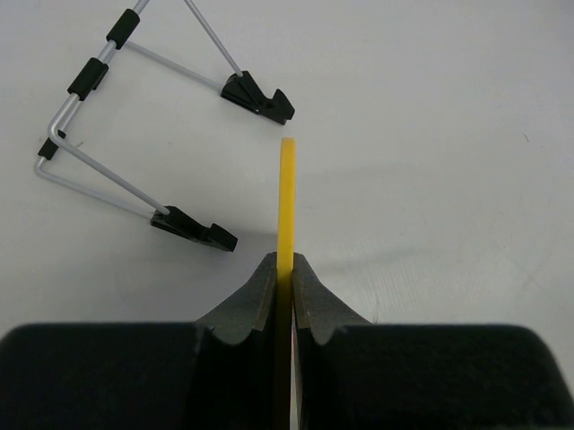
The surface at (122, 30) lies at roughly 22.8 cm from the camera.
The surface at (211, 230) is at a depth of 28.9 cm.
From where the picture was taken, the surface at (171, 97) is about 33.9 cm away.
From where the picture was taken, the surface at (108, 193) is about 29.9 cm away.
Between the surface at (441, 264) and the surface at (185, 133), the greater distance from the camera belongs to the surface at (441, 264).
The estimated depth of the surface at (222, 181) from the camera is 33.3 cm.
